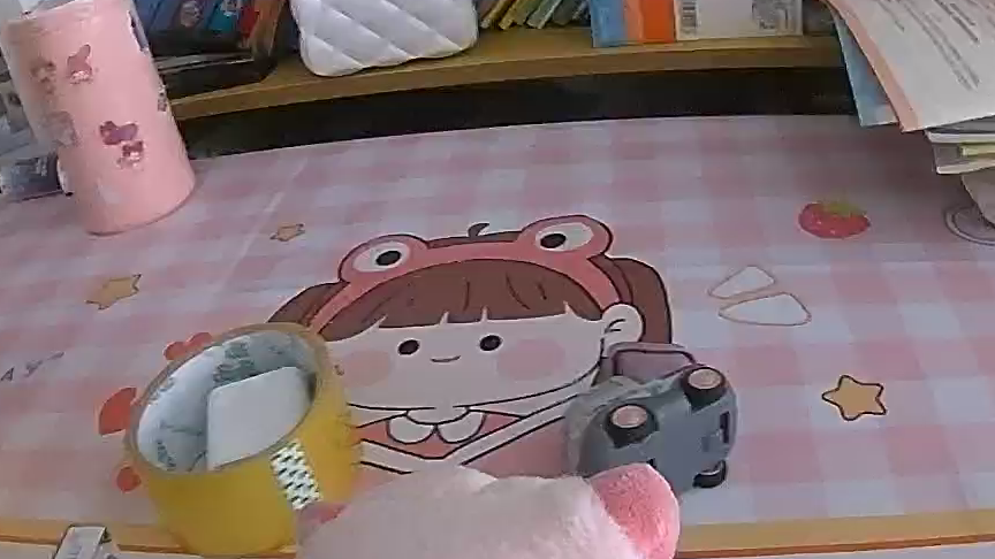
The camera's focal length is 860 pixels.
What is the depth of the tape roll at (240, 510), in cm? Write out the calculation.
Physical size ≈ 7.9 cm
Opposite edges: (151, 496), (343, 393)
Size in pixels = sqrt((343 - 151)^2 + (496 - 393)^2) = 218 px
Distance = focal length * physical size / size in pixels = 860 * 7.9 / 218 = 31.2 cm
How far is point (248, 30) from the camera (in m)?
0.640
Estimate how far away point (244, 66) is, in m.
0.630
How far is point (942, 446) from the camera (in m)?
0.286
